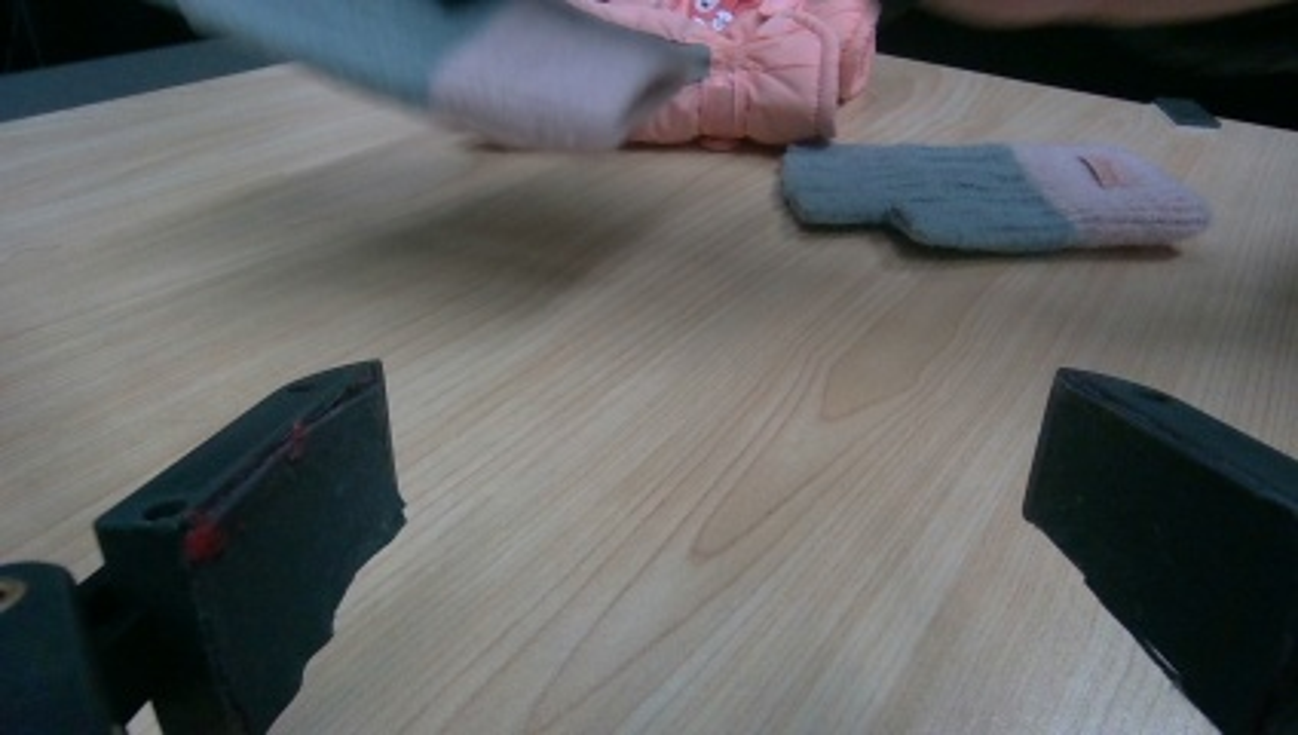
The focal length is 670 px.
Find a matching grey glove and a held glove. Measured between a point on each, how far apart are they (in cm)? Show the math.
Matching grey glove: pixel (987, 194), depth ≈ 27.5 cm
Held glove: pixel (503, 59), depth ≈ 18.9 cm
Offset in the image plane ≈ 18.3 cm
Depth offset = 27.5 − 18.9 = 8.6 cm
Straight-line distance = √(offset in the image plane² + depth offset²) = √(18.3² + 8.6²) = 20.2 cm
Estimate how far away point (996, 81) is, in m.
0.436
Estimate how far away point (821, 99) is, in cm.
30.6
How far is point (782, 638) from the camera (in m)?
0.135
